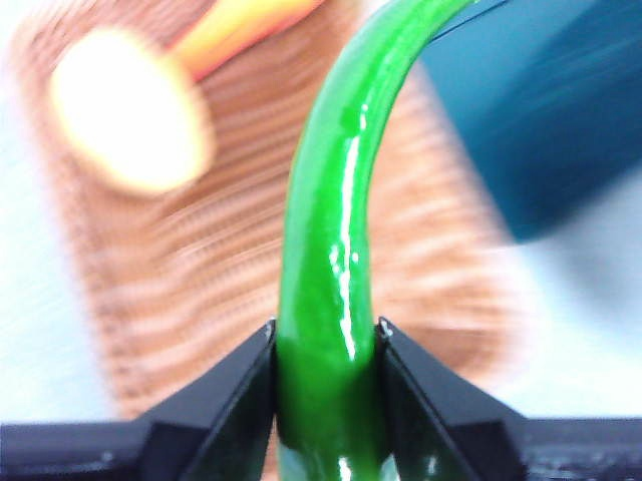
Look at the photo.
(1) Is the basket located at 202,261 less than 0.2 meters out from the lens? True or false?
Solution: false
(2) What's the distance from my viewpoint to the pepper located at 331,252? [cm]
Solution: 10.3 centimeters
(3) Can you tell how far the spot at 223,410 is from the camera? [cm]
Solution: 8.4 centimeters
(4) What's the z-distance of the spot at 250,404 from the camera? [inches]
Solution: 3.7 inches
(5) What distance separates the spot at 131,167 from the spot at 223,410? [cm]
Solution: 20.3 centimeters
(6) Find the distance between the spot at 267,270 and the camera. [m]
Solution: 0.290 meters
